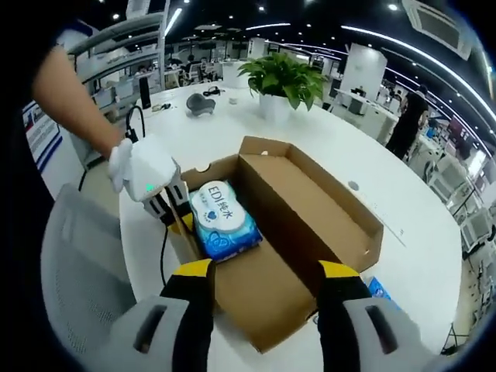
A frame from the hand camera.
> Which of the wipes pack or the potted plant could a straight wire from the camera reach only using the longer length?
the potted plant
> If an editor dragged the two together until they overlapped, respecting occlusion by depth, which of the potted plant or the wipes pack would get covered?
the potted plant
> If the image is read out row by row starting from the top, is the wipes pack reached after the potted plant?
yes
